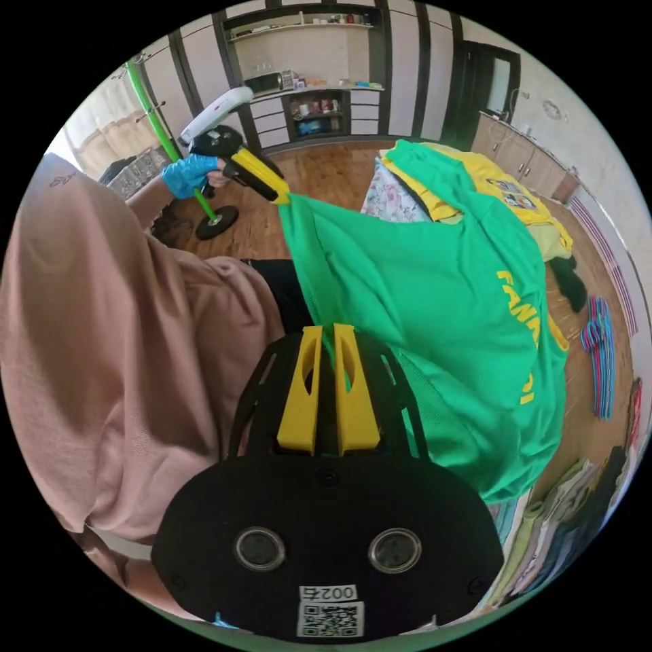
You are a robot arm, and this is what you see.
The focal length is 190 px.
Out of the spot at column 489, row 329 and the spot at column 176, row 384, closest to the camera is the spot at column 176, row 384.
The depth of the spot at column 295, row 352 is 9cm.
The Euclidean distance from the spot at column 183, row 339 to the spot at column 192, row 263 measures 12cm.
The depth of the spot at column 192, row 263 is 18cm.
